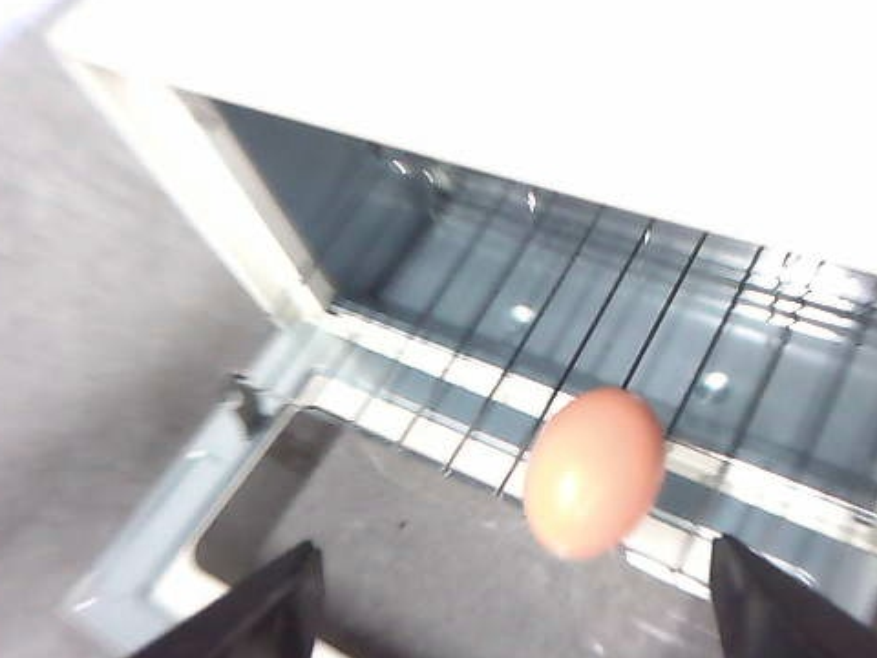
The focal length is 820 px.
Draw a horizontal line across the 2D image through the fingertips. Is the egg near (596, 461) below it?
no

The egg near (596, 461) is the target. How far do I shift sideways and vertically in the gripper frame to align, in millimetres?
right 27mm / down 58mm

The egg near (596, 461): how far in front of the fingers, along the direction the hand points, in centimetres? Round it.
approx. 14cm

